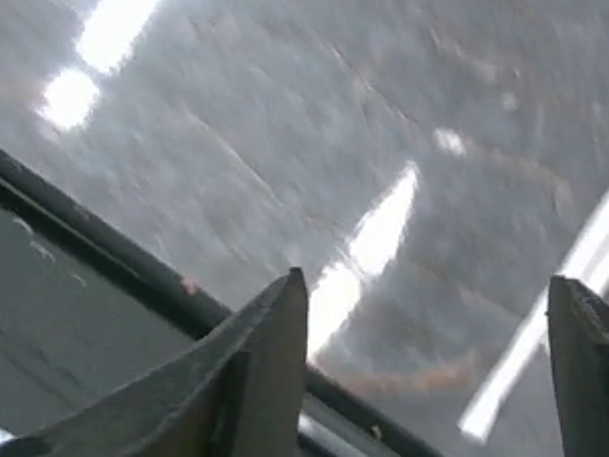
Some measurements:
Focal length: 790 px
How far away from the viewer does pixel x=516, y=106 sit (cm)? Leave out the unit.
36.1
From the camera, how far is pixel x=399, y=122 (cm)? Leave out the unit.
37.6
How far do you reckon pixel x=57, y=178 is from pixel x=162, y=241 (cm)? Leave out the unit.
6.1
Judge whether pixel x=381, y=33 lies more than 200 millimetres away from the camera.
Yep
